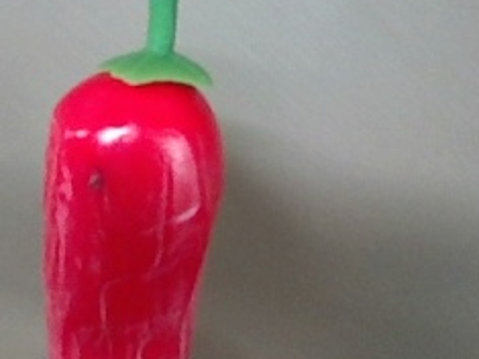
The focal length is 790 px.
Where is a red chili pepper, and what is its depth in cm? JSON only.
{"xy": [133, 162], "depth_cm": 10.7}
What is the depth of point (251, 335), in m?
0.199
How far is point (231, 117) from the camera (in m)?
0.199
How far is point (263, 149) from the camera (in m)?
0.198
